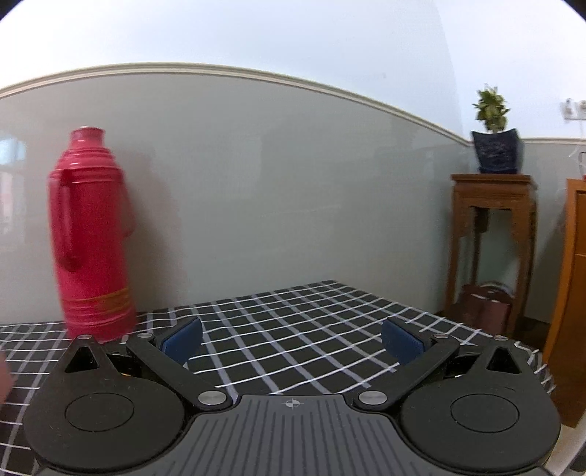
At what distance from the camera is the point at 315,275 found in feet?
2.34

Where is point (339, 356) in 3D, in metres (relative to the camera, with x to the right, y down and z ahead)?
(0.064, 0.139, 0.353)

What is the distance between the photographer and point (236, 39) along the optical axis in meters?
0.54

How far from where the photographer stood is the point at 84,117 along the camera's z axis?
399 mm

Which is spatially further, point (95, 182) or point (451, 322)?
point (451, 322)

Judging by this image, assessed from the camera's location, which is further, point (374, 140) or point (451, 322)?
point (374, 140)

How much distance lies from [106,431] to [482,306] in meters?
1.05

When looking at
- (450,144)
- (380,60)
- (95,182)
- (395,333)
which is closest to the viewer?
(395,333)

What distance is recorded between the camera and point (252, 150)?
1.952 feet

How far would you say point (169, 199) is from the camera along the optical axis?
0.52 meters

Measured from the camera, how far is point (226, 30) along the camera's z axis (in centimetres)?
52.3

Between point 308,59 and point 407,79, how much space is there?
0.47 metres

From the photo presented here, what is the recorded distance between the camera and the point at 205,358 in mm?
346

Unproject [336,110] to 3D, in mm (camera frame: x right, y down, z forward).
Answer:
(124, -404, 692)

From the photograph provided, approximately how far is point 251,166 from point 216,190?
0.10 metres

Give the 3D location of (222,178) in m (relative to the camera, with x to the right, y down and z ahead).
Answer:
(-0.152, -0.164, 0.568)

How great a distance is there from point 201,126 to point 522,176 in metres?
0.93

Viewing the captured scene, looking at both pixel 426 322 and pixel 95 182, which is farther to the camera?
pixel 426 322

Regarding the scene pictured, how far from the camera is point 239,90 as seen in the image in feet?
1.83

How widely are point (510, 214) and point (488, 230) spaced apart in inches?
5.64

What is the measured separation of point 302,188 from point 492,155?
714 mm

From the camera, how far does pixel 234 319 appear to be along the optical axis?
47.9cm

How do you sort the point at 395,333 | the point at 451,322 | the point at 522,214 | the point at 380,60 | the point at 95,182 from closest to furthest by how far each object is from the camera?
the point at 395,333 < the point at 95,182 < the point at 451,322 < the point at 522,214 < the point at 380,60
